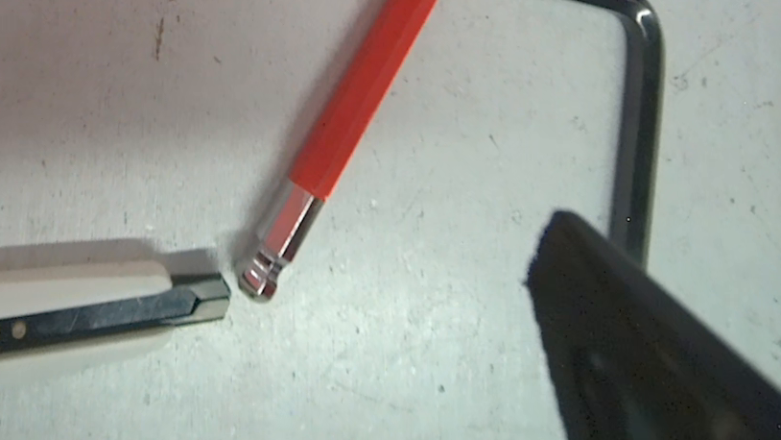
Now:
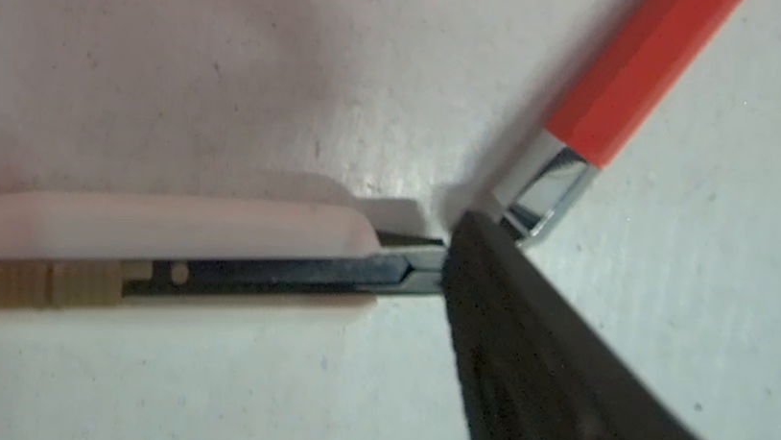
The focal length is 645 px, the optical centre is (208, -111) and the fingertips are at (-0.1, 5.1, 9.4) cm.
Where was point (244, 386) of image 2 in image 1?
[83, 431]
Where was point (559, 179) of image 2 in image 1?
[297, 213]
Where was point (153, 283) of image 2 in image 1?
out of view
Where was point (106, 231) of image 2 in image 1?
out of view
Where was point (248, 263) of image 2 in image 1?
[72, 312]
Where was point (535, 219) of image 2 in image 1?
[283, 251]
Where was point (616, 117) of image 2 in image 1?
[337, 163]
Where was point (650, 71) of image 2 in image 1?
[349, 124]
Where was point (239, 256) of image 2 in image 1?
[65, 307]
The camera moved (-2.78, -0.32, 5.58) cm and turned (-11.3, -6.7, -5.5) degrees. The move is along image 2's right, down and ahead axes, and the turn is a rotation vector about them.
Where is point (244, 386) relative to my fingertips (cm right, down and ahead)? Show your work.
Match in image 1: (83, 431)
Lens distortion: small
Corrected for the turn = (83, 431) rotated by (11.3, 6.7, 5.5) degrees = (132, 227)
Shift in y = 227 - 386 = -159 px
Pixels from centre = 227 - (-111) = 338 px
Depth = (focal length * move down - pixels from centre * move ahead) / shift = (645 * (-0.32) - 338 * 5.58) / (-159) = (-206.4 - 1886.04) / (-159) = -2092.44 / (-159) = 13.2 cm
Right of the camera ≈ 0.7 cm
Down from the camera ≈ 9.5 cm
Offset = (right, down, depth) - fingertips = (0.7, 9.5, 13.2) - (-0.1, 5.1, 9.4) = (0.8, 4.4, 3.8) cm
Between the fingers? no
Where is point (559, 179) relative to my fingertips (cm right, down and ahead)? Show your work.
Match in image 1: (297, 213)
Lens distortion: small
Corrected for the turn = (297, 213) rotated by (11.3, 6.7, 5.5) degrees = (342, 81)
Shift in x = 342 - 559 = -217 px
Pixels from centre = 342 - 208 = 134 px
Depth = (focal length * move right - pixels from centre * move ahead) / shift = (645 * (-2.78) - 134 * 5.58) / (-217) = (-1793.1 - 747.72) / (-217) = -2540.82 / (-217) = 11.7 cm
Right of the camera ≈ 6.4 cm
Down from the camera ≈ 4.9 cm
Offset = (right, down, depth) - fingertips = (6.4, 4.9, 11.7) - (-0.1, 5.1, 9.4) = (6.5, -0.2, 2.3) cm
Between the fingers? no
